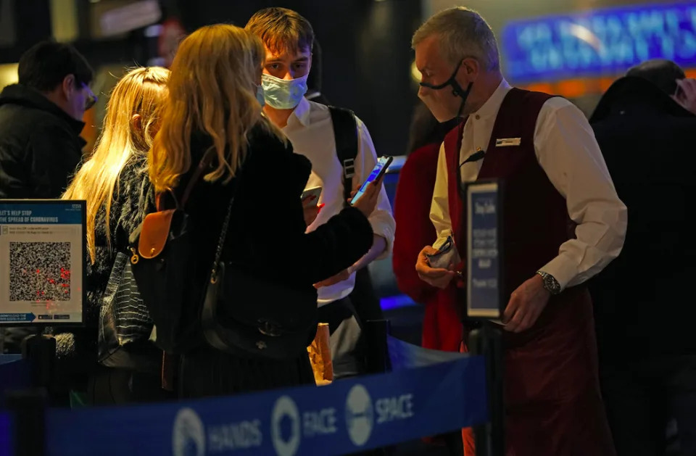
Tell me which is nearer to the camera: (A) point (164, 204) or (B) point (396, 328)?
(A) point (164, 204)

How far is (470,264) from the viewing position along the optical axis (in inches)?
197

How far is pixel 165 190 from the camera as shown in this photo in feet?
17.4

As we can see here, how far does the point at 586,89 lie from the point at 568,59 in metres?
0.25

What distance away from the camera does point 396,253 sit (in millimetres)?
8508

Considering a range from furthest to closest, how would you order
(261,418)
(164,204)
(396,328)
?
(396,328) > (164,204) > (261,418)

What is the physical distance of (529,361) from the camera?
20.6ft

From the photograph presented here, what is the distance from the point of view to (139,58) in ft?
42.4

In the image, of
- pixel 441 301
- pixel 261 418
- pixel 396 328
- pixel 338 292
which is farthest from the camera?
pixel 396 328

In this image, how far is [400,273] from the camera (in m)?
8.46

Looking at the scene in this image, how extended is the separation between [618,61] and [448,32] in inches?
288

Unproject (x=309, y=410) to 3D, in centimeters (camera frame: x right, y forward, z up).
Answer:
(-8, 466, -39)

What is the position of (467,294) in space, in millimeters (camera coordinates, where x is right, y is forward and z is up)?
(272, 4992, -152)

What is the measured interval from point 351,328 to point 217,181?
2.24 meters

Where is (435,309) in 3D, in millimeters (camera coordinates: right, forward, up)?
(351, 8789, -329)

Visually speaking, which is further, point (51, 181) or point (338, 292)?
point (51, 181)

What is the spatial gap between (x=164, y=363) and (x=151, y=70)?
1.14m

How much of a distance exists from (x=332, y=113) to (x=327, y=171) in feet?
0.98

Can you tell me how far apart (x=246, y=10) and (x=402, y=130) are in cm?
189

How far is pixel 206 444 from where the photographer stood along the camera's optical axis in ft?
14.3

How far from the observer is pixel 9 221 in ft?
19.7

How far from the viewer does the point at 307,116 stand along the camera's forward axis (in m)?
7.45
